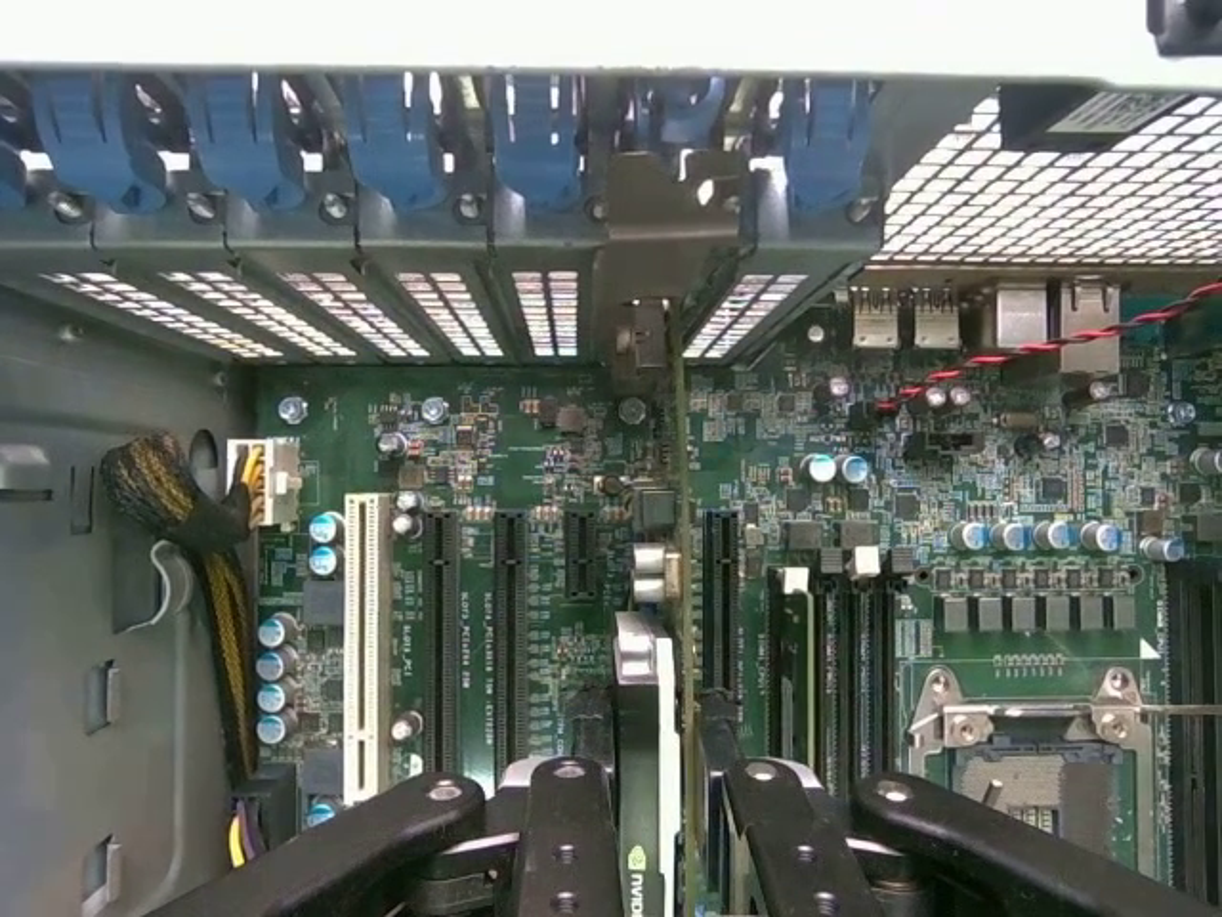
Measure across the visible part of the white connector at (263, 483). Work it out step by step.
Actual size ~ 2.3 cm
Opposite edges: (263, 438), (263, 526)
Size in the image = 526 - 438 = 88 px
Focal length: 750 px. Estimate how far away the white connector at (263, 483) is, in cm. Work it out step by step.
Distance from the camera = focal length * actual size / size in the image = 750 * 2.3 / 88 = 19.6 cm
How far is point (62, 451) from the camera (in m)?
0.147
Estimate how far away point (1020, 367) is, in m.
0.214
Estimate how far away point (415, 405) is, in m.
0.222
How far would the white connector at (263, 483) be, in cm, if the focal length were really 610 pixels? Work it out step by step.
Distance from the camera = focal length * actual size / size in the image = 610 * 2.3 / 88 = 15.9 cm
